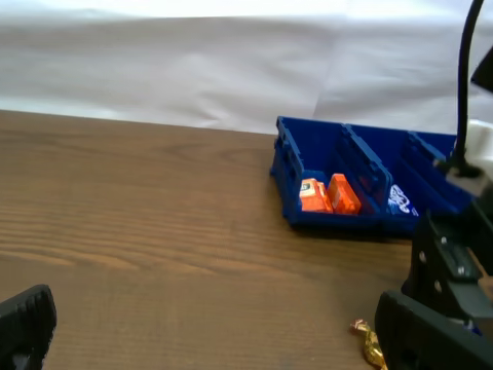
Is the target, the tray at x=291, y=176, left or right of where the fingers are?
Right, I think.
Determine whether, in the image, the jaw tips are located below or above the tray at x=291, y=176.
The jaw tips appear below the tray at x=291, y=176 in the image.
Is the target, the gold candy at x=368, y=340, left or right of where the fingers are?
Right, I think.
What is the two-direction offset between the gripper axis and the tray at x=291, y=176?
Move the gripper 3.1 inches right and 3.6 inches down.
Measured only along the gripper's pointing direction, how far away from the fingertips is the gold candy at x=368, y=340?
4.9 inches from the fingertips.
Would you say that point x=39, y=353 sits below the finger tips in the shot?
Yes.
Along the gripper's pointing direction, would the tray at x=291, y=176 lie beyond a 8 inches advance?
yes
